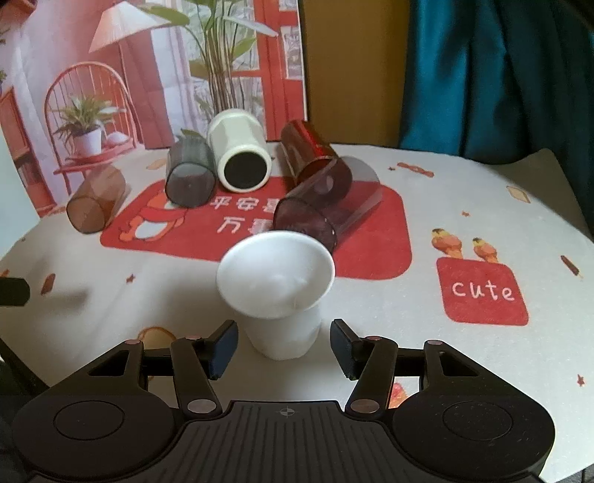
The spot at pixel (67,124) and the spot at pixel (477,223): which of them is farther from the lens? spot at pixel (67,124)
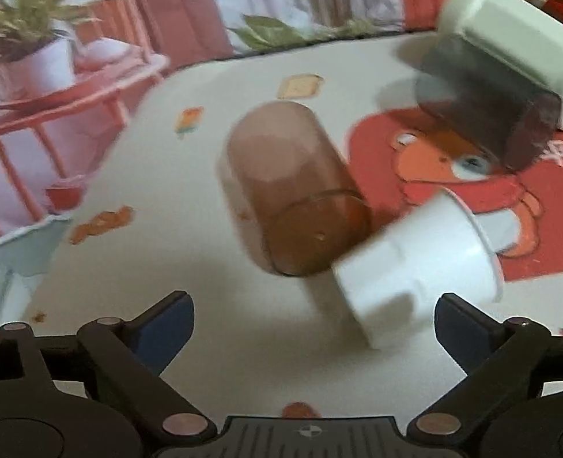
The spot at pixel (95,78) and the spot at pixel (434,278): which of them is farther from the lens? spot at pixel (95,78)
